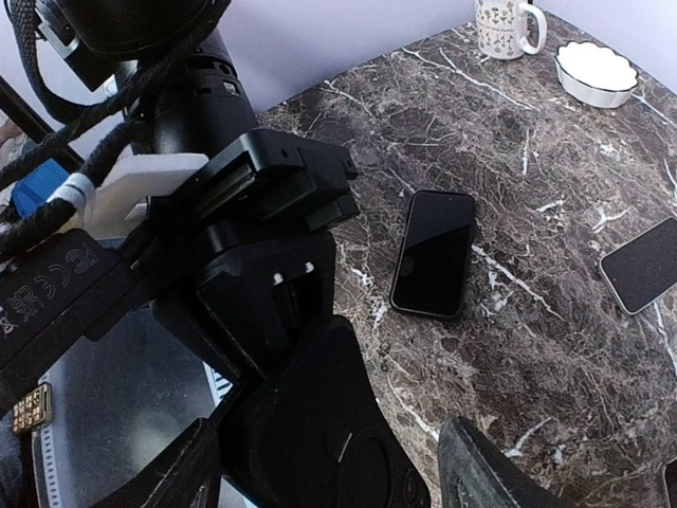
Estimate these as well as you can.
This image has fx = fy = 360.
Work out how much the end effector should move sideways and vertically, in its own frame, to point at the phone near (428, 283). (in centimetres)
right 10.1; down 9.4
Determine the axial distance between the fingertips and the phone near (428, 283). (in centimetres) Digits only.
25.2
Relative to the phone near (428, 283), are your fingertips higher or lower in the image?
lower
